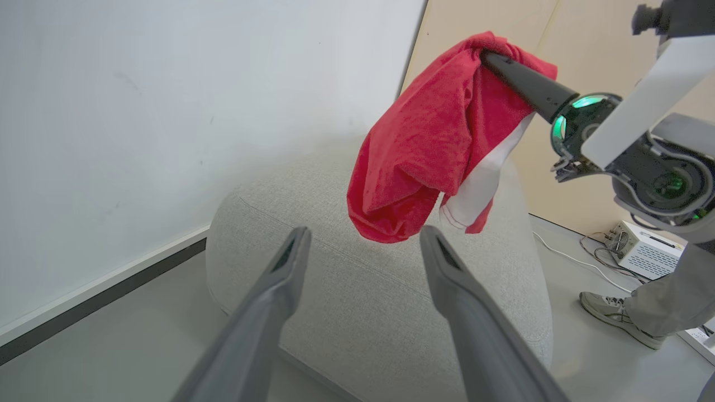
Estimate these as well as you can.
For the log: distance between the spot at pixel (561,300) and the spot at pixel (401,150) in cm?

110.2 cm

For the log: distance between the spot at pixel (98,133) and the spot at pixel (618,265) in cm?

197.8 cm

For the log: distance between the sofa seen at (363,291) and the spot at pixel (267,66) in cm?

61.4 cm

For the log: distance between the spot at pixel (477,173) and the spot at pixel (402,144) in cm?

6.7 cm

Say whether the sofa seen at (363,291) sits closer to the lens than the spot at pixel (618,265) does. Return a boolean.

True

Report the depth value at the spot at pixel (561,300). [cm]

98.4 cm

